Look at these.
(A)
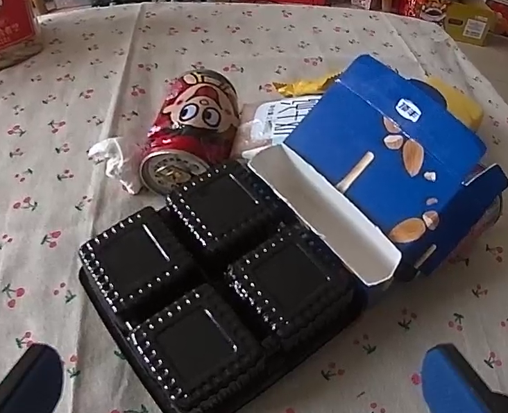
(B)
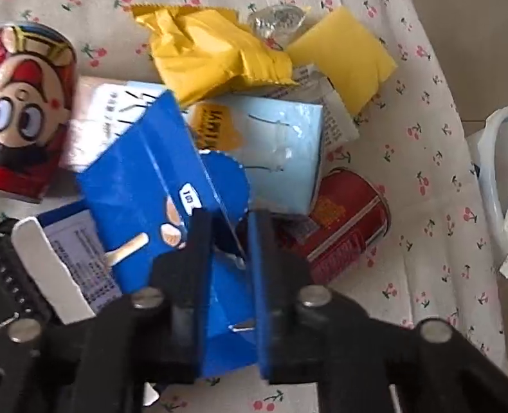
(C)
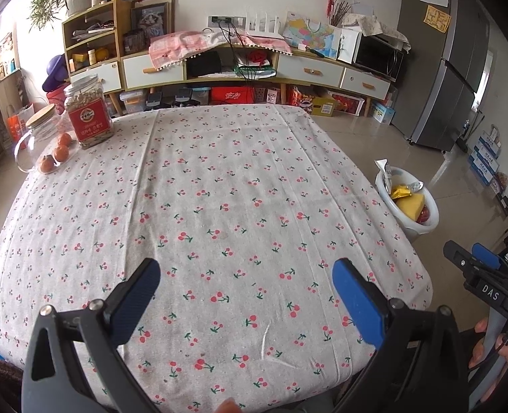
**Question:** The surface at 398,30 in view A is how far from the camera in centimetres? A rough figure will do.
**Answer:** 47 cm

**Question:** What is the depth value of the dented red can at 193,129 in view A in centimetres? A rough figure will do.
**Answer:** 25 cm

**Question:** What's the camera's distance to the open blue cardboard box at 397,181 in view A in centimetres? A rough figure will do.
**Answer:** 20 cm

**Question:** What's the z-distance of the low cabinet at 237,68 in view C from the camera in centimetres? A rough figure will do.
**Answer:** 103 cm

